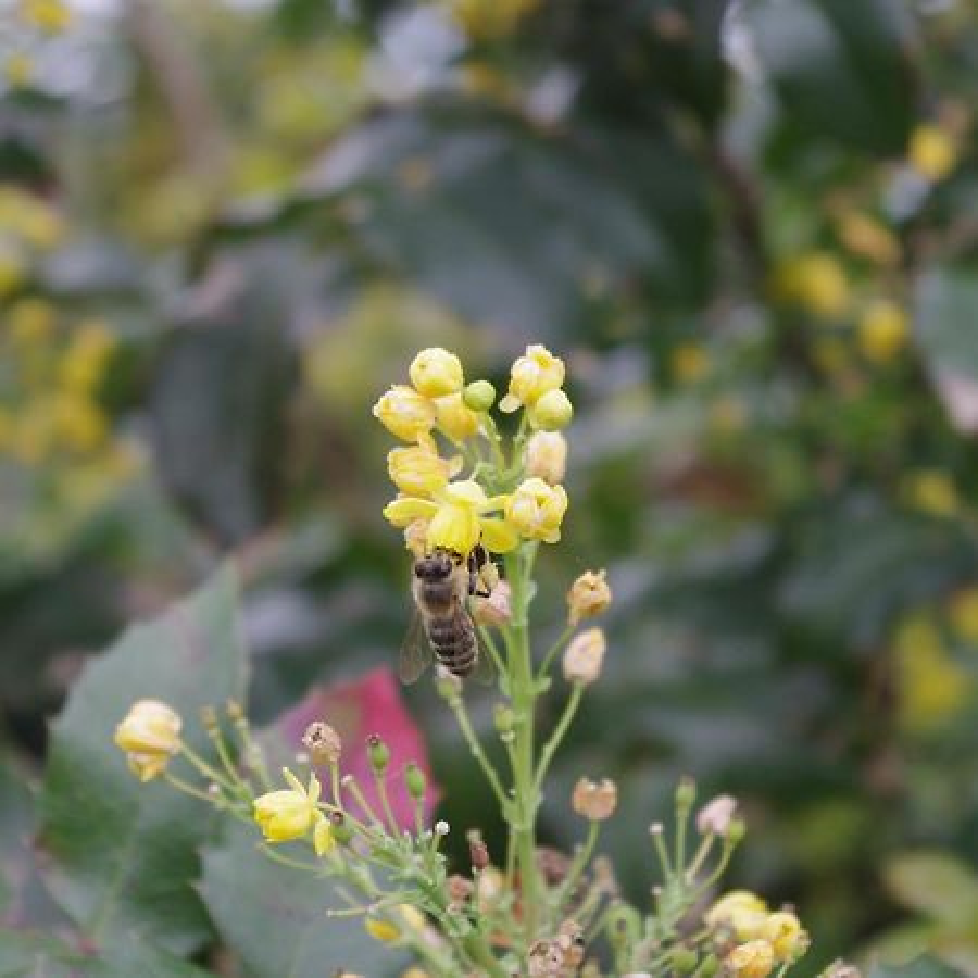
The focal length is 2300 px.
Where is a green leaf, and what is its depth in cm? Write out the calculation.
Location: (120, 813)
Endpoints: (98, 944), (224, 570)
Apparent span = sqrt((224 - 98)**2 + (944 - 570)**2) = 395 px
True span ~ 4.6 cm
Distance = focal length * true span / apparent span = 2300 * 4.6 / 395 = 26.8 cm
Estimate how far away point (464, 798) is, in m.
0.368
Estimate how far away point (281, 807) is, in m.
0.222
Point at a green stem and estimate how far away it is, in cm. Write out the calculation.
Location: (559, 735)
Endpoints: (535, 792), (579, 683)
Apparent span = sqrt((579 - 535)**2 + (792 - 683)**2) = 118 px
True span ~ 1.2 cm
Distance = focal length * true span / apparent span = 2300 * 1.2 / 118 = 23.4 cm
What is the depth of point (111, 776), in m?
0.271
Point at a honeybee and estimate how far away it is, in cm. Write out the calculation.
Location: (446, 613)
Endpoints: (414, 681), (457, 555)
Apparent span = sqrt((457 - 414)**2 + (681 - 555)**2) = 133 px
True span ~ 1.4 cm
Distance = focal length * true span / apparent span = 2300 * 1.4 / 133 = 24.2 cm
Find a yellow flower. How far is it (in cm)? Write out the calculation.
Location: (457, 518)
Endpoints: (387, 505), (516, 533)
Apparent span = sqrt((516 - 387)**2 + (533 - 505)**2) = 132 px
True span ~ 1.3 cm
Distance = focal length * true span / apparent span = 2300 * 1.3 / 132 = 22.7 cm
